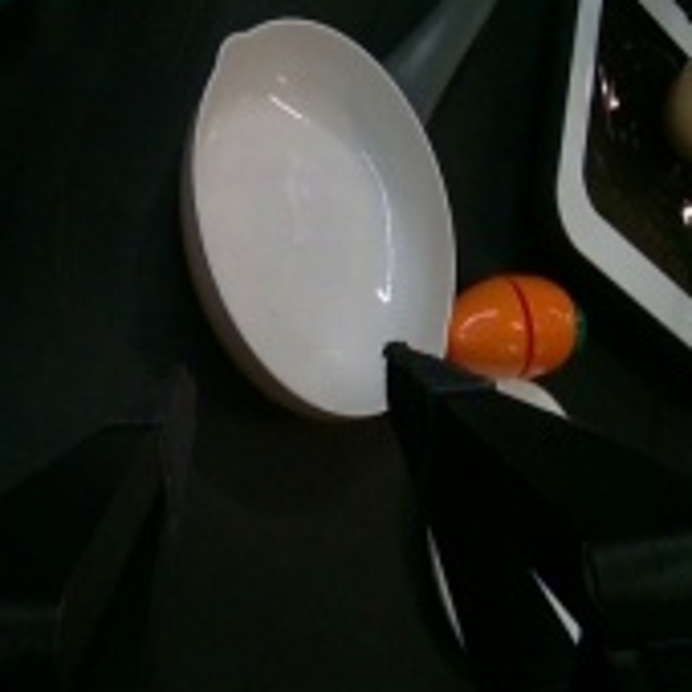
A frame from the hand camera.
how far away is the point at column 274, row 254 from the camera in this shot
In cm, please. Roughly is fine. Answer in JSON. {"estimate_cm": 26}
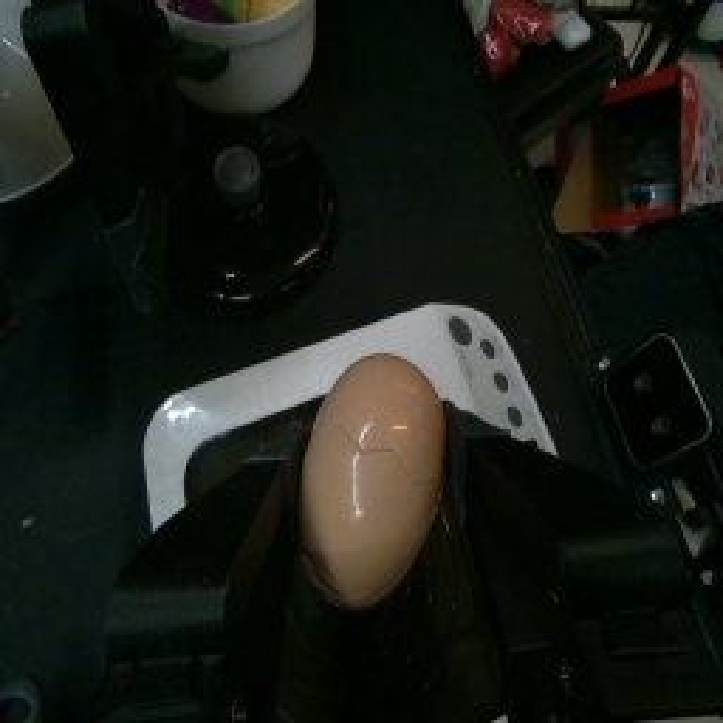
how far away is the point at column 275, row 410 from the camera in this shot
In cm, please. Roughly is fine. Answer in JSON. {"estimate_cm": 25}
